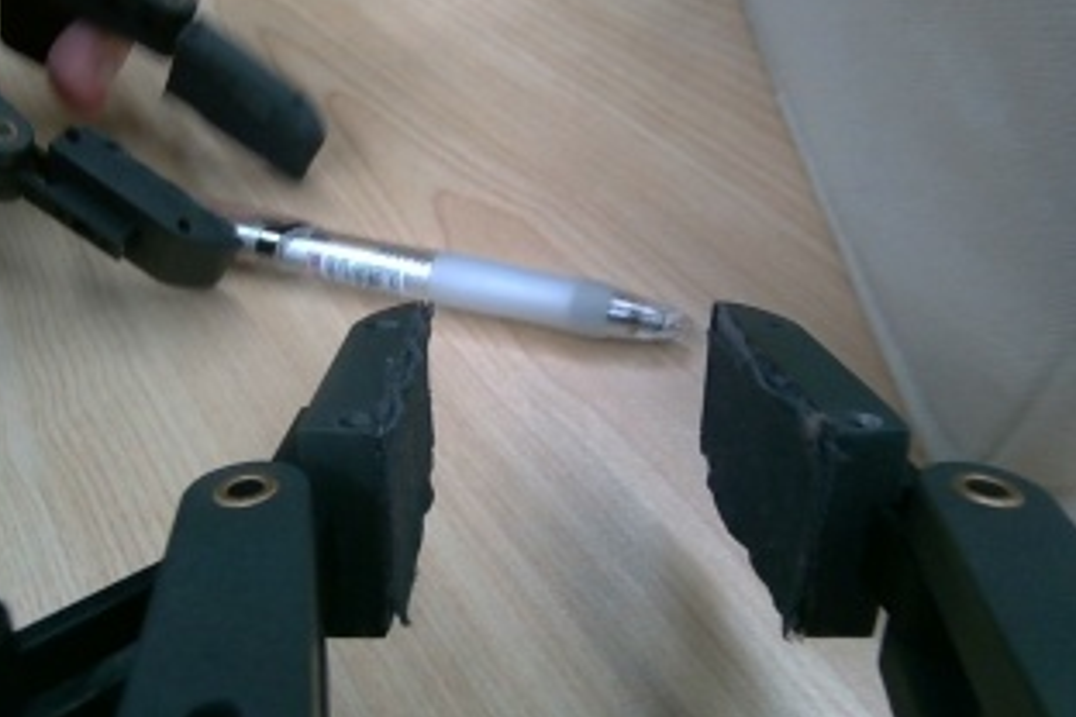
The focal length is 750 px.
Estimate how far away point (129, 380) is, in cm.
16.2
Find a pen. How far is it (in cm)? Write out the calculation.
Position in the image: (467, 284)
Edges: (453, 309), (464, 255)
Apparent span = √((464 − 453)² + (309 − 255)²) = 55 px
True span ≈ 1.2 cm
Depth = focal length × true span / apparent span = 750 × 1.2 / 55 = 16.4 cm
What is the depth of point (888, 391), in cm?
14.0
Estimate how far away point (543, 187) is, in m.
0.184
